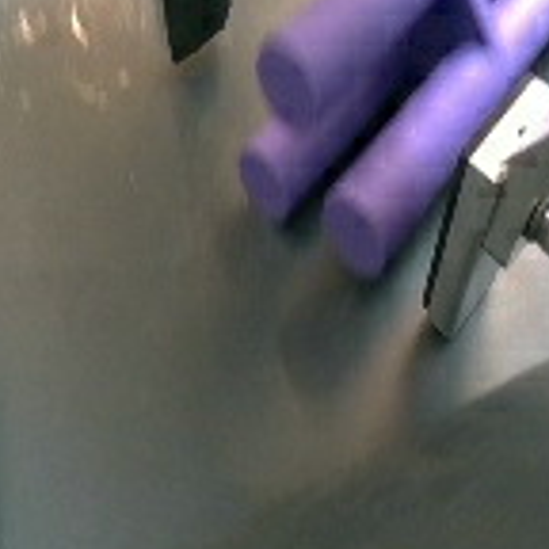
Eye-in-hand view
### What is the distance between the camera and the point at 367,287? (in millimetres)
134 mm

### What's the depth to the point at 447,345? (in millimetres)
128 mm

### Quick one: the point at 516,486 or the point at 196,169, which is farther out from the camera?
the point at 196,169

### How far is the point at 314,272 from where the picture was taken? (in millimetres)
136 mm

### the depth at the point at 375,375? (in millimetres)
124 mm

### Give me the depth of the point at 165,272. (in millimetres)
135 mm

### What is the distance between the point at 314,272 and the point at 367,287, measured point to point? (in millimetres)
12 mm

